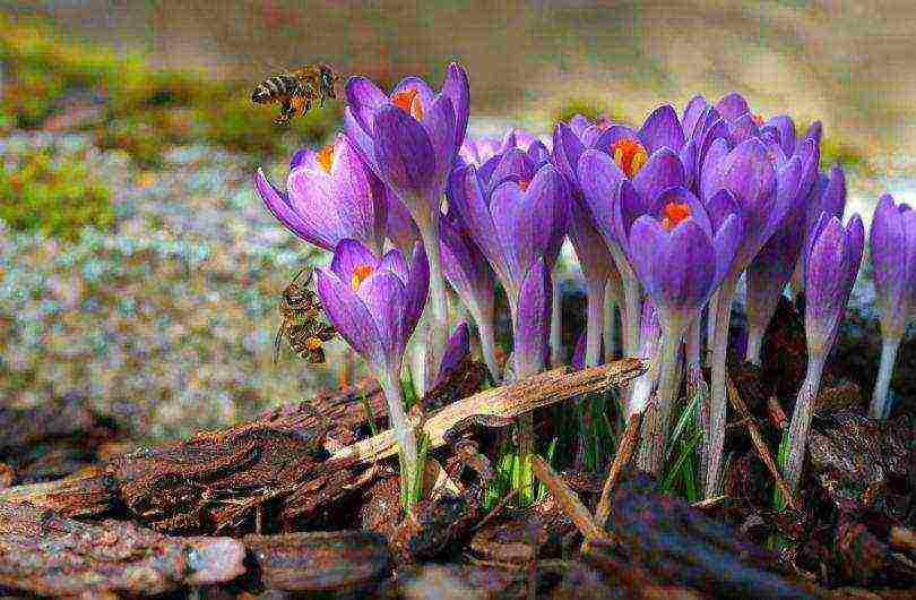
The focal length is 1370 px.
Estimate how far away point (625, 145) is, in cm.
28.7
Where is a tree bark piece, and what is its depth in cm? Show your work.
Position in the image: (506, 404)
Edges: (331, 459), (641, 361)
Apparent size = √((641 − 331)² + (459 − 361)²) = 325 px
True size ≈ 6.9 cm
Distance from the camera = focal length × true size / apparent size = 1370 × 6.9 / 325 = 29.1 cm
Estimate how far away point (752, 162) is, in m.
0.27
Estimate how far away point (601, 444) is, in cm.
31.5
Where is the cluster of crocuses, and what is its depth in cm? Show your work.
Position in the image: (613, 222)
Edges: (269, 208), (912, 272)
Apparent size = √((912 − 269)² + (272 − 208)²) = 646 px
True size ≈ 13.7 cm
Distance from the camera = focal length × true size / apparent size = 1370 × 13.7 / 646 = 29.1 cm
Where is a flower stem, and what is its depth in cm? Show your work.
Position in the image: (719, 382)
Edges: (710, 497), (726, 277)
Apparent size = √((726 − 710)² + (497 − 277)²) = 221 px
True size ≈ 4.7 cm
Distance from the camera = focal length × true size / apparent size = 1370 × 4.7 / 221 = 29.1 cm
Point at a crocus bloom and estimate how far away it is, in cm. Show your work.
Position in the image: (758, 223)
Edges: (707, 495), (754, 138)
Apparent size = √((754 − 707)² + (495 − 138)²) = 360 px
True size ≈ 7.3 cm
Distance from the camera = focal length × true size / apparent size = 1370 × 7.3 / 360 = 27.8 cm
